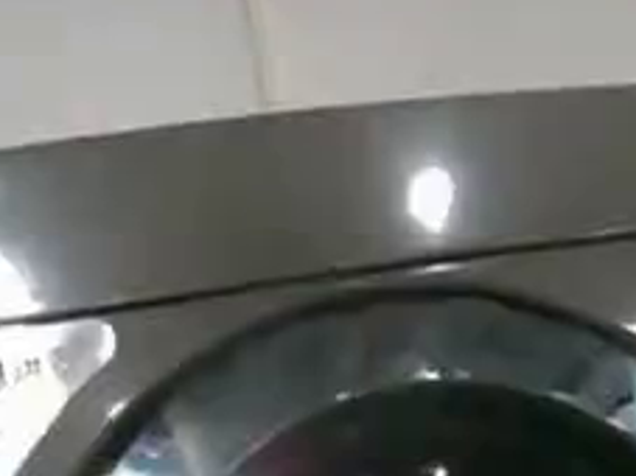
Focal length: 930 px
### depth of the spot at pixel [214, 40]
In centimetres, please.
The depth is 159.4 cm.

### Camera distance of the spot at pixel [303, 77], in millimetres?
Estimated at 1583 mm.

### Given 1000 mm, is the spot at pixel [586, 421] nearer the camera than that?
yep

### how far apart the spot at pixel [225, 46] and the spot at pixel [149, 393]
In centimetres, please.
Somewhere around 108.7 cm.

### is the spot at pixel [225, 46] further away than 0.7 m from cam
yep

